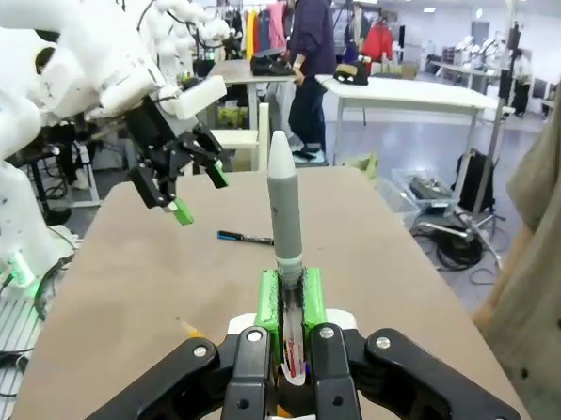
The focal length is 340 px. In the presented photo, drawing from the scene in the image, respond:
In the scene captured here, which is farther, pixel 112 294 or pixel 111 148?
pixel 111 148

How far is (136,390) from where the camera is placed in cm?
7.4

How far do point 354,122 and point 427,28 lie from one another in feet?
8.697

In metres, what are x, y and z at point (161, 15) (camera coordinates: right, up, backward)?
(-0.896, 1.457, -2.157)

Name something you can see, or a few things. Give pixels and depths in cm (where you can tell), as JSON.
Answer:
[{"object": "marker", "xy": [245, 237], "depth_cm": 55.5}, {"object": "silver-white pen", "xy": [283, 209]}]

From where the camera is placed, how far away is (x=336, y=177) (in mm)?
769

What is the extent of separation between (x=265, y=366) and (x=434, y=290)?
432 mm

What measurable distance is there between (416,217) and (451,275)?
0.459 metres

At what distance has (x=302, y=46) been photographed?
215.0 cm

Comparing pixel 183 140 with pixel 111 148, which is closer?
pixel 183 140

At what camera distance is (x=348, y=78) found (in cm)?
188.7

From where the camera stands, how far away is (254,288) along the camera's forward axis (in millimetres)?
464

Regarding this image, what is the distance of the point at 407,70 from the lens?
4.800 m

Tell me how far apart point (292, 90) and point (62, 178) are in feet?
6.710

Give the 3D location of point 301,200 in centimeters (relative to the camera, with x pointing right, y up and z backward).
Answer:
(4.2, 1.9, -67.8)

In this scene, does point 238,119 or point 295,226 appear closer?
point 295,226

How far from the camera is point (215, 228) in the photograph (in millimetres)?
592

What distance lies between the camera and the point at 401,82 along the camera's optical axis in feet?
6.976
